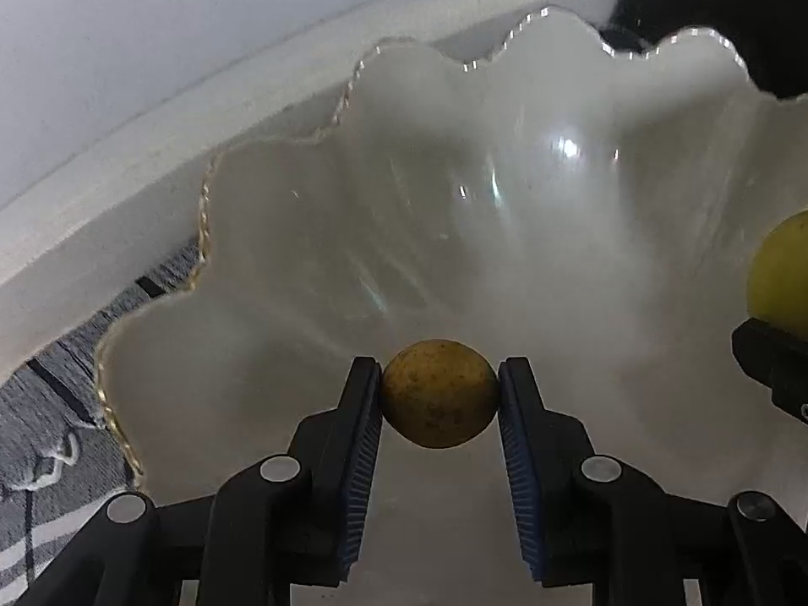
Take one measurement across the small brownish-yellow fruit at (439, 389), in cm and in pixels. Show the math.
Actual size ≈ 2.5 cm
Endpoints: (439, 339), (439, 449)
Size in the image = 449 − 339 = 110 px
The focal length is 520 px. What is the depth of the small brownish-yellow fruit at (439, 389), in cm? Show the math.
Depth = focal length × actual size / size in the image = 520 × 2.5 / 110 = 11.8 cm
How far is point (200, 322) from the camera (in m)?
0.130
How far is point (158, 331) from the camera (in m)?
0.119
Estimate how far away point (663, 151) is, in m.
0.185
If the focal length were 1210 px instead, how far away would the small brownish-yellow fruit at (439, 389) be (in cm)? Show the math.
Depth = focal length × actual size / size in the image = 1210 × 2.5 / 110 = 27.5 cm
